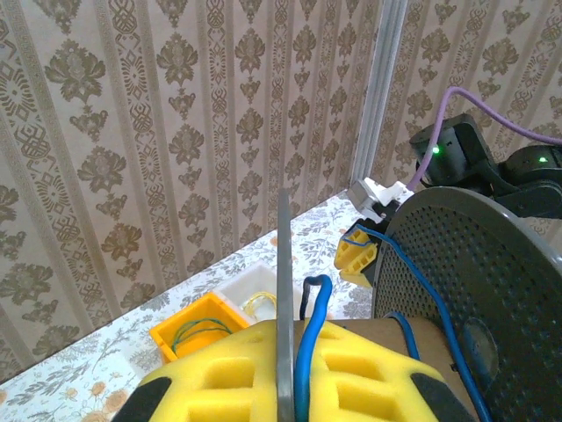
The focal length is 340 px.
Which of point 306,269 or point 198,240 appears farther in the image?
point 306,269

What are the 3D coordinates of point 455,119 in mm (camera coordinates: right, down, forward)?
(192, -104, 381)

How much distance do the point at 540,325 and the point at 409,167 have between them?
92.4 cm

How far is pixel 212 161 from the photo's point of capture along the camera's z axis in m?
0.64

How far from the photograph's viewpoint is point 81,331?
58.9 centimetres

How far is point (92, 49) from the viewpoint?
16.62 inches

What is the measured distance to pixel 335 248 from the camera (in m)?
0.83

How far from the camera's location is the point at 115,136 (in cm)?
49.0

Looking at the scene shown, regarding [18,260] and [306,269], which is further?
[306,269]

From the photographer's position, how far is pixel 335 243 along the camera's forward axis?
850 mm

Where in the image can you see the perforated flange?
(474,281)

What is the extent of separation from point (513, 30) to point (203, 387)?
0.86 meters

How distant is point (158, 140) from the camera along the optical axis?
542 mm

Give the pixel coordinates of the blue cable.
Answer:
[309,352]

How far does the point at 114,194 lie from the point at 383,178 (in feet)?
2.47

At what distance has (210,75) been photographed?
1.825 feet

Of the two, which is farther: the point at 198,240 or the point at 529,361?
the point at 198,240

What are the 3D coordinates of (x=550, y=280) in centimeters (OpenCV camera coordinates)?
(6.8, 1.8, 8.6)
